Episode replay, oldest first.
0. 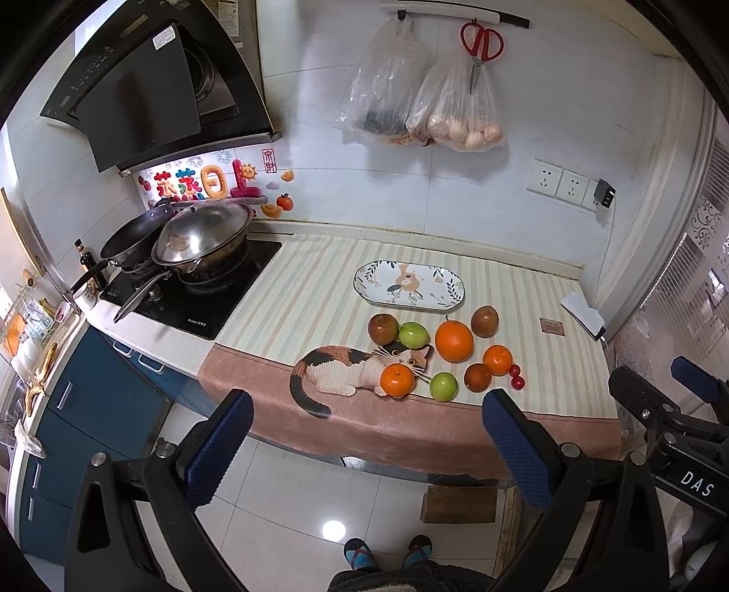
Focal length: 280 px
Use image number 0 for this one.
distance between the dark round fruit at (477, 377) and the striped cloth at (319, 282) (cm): 45.9
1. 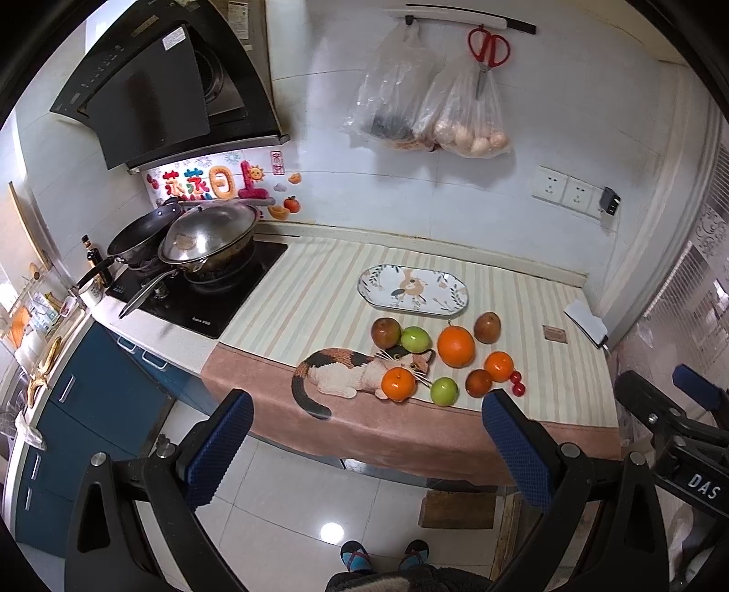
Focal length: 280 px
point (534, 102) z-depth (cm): 42.3
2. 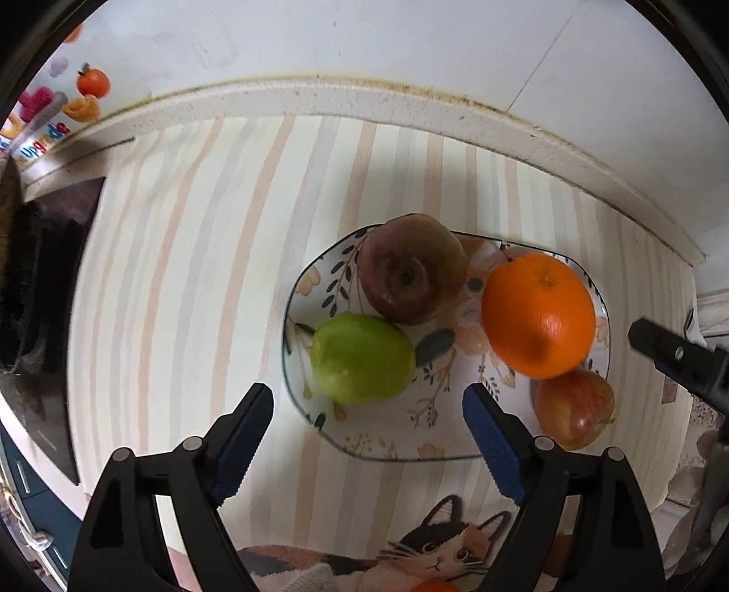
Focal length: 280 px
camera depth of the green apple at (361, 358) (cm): 14.1
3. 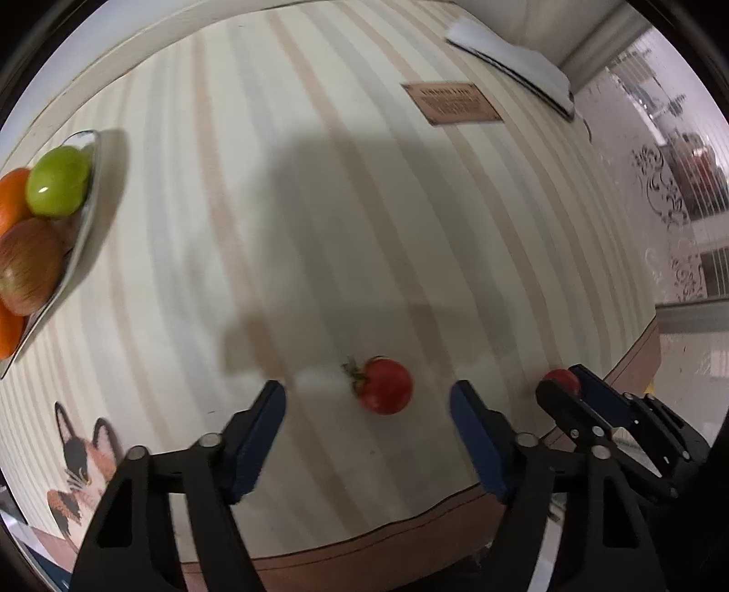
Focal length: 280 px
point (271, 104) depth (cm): 14.6
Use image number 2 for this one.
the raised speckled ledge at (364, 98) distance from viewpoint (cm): 19.5
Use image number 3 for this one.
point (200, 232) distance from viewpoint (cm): 13.4
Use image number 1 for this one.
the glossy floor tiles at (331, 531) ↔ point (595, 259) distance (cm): 139.9
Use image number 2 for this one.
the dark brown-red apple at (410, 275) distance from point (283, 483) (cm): 18.2
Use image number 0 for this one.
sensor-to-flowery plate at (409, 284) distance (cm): 70.8
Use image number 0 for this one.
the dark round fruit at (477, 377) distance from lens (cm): 48.5
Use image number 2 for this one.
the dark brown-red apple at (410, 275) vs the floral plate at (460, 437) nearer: dark brown-red apple
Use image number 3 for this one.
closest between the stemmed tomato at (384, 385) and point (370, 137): stemmed tomato at (384, 385)
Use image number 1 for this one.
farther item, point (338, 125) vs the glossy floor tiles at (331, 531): glossy floor tiles at (331, 531)
